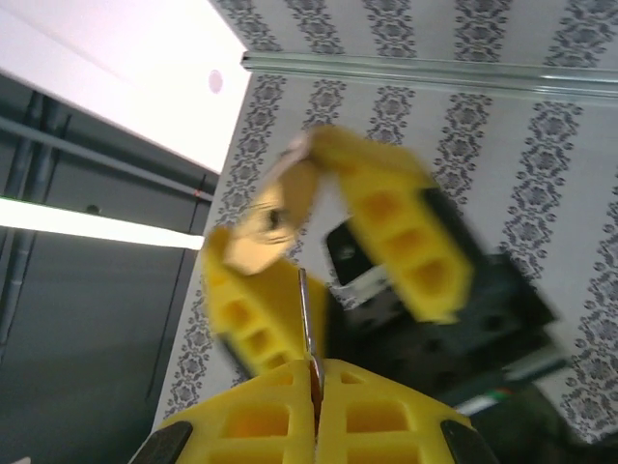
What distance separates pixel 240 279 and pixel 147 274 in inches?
128.49

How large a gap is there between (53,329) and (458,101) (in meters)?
2.788

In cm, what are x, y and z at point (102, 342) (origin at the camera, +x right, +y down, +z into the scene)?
(-158.0, 81.5, 288.5)

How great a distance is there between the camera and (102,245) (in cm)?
263.4

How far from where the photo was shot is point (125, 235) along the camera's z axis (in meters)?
1.898

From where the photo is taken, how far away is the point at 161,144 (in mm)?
2151

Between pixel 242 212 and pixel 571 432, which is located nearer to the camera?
pixel 571 432

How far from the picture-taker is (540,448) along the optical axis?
140 mm

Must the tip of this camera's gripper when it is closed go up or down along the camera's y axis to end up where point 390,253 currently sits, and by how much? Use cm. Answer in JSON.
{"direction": "up", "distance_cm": 3.0}

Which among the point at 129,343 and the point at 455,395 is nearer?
the point at 455,395

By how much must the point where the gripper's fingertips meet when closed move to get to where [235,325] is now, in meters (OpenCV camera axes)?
(-0.026, -0.004, 0.038)

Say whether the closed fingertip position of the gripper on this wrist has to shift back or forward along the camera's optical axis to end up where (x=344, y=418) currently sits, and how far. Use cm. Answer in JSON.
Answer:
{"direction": "back", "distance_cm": 2.6}

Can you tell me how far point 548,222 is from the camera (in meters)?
0.602

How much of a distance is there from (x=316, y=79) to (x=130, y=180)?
7.892 ft

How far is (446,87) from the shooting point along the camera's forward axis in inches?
26.78

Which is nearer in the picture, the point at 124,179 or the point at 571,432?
the point at 571,432

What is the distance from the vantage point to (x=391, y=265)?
0.362 feet

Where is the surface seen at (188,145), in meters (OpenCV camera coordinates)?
(-0.745, -0.560, 2.345)

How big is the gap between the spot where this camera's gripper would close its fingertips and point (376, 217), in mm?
48

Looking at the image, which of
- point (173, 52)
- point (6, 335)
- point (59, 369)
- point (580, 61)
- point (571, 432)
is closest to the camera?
point (571, 432)

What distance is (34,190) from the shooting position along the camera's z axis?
5.669ft

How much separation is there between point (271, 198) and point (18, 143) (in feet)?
6.562

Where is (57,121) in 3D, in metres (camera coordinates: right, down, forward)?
(-1.169, -0.532, 1.744)

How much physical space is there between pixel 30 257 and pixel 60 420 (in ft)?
4.386

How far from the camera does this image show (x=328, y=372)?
3.23 inches

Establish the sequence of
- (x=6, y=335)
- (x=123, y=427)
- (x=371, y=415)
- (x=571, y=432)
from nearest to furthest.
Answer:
(x=371, y=415) < (x=571, y=432) < (x=6, y=335) < (x=123, y=427)

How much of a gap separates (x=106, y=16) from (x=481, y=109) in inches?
66.11
